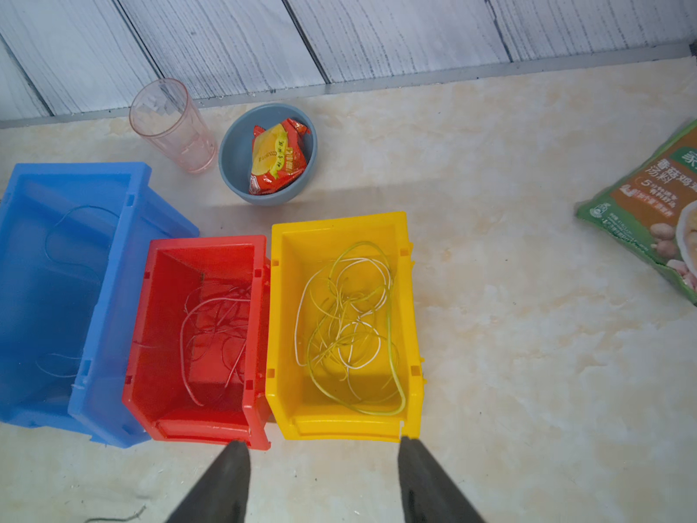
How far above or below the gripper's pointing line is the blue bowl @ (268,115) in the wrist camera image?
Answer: In the wrist camera image, the vertical offset of the blue bowl @ (268,115) from the gripper's pointing line is 0.094 metres up.
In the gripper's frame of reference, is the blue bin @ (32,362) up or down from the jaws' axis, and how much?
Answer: The gripper's vertical error to the blue bin @ (32,362), expressed in its own frame, is 0.122 metres down.
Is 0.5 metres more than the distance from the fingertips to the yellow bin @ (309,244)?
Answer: Yes.
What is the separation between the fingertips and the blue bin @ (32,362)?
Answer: Measured from the fingertips, the blue bin @ (32,362) is 0.374 metres away.
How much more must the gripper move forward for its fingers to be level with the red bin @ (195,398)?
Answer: Moving straight along its axis, the tool tip reaches the level of the red bin @ (195,398) after 0.164 metres.
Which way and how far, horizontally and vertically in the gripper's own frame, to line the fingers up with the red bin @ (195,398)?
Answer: To line the gripper up with the red bin @ (195,398) in its own frame, it should move 0.141 metres to the left and 0.160 metres down.
